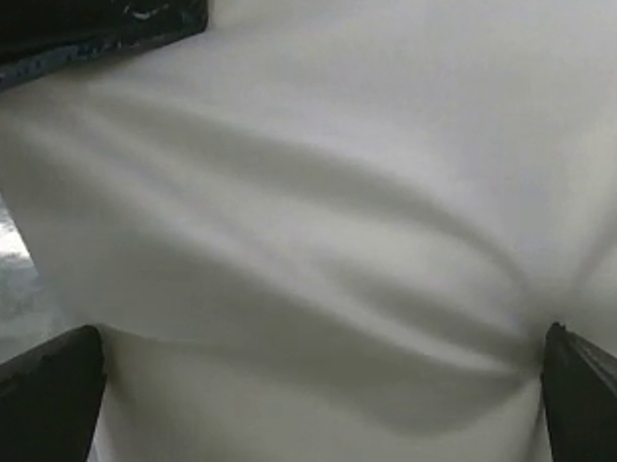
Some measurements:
**Question:** What's the distance to the spot at pixel (514, 157) from the camera position? Reply in plain English.
**Answer:** Depth: 0.137 metres.

**Question:** What's the distance to the spot at pixel (516, 72) from the camera position? Reply in plain English.
**Answer:** Depth: 0.136 metres.

**Question:** What's the distance to the spot at pixel (433, 163) from the camera position? Reply in plain English.
**Answer:** Depth: 0.136 metres.

